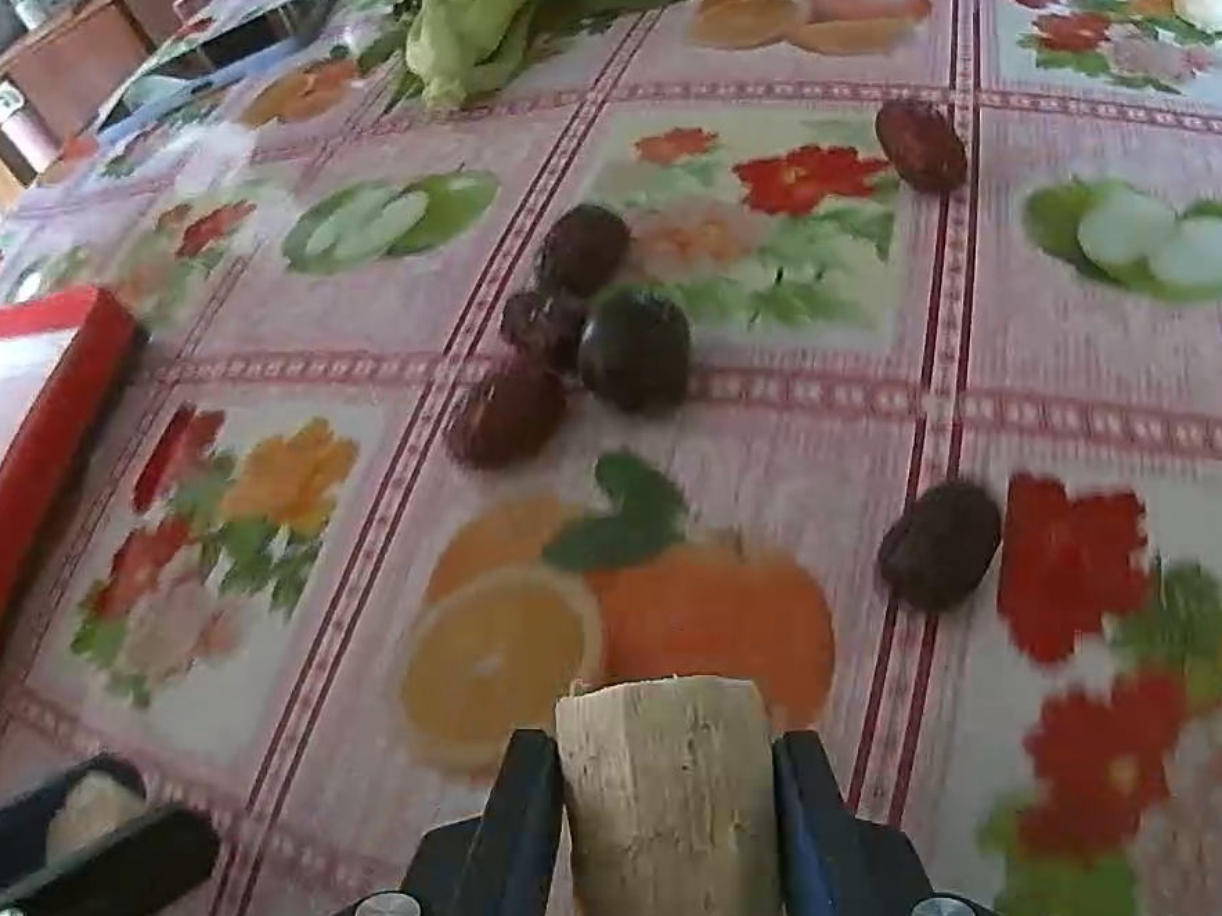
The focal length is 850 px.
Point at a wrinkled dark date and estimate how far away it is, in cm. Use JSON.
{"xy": [934, 554], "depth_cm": 14.5}
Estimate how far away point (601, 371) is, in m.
0.174
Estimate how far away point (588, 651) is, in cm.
16.4
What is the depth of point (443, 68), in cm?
26.1
